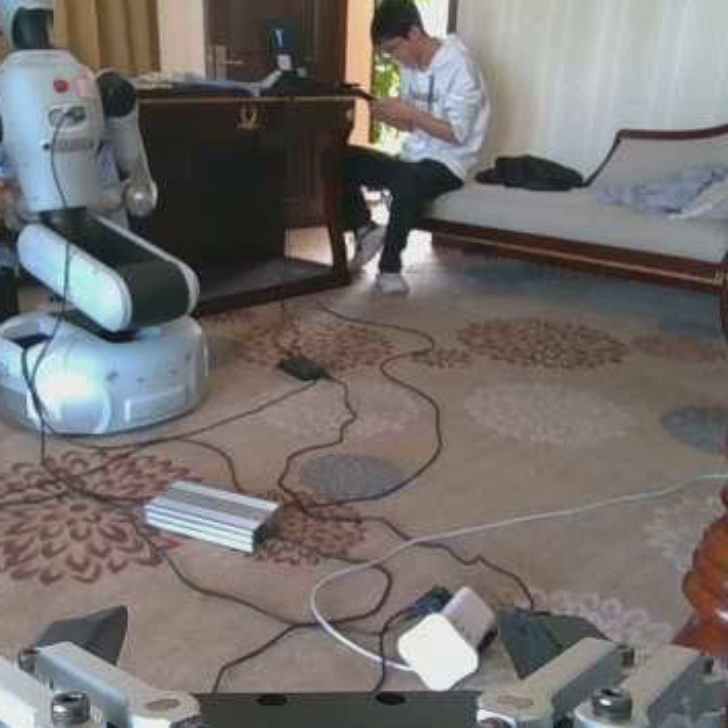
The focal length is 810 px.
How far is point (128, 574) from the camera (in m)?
1.511
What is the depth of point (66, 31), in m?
4.479
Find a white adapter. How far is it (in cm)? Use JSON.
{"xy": [439, 646], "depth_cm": 121.0}
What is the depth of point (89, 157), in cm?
212.7
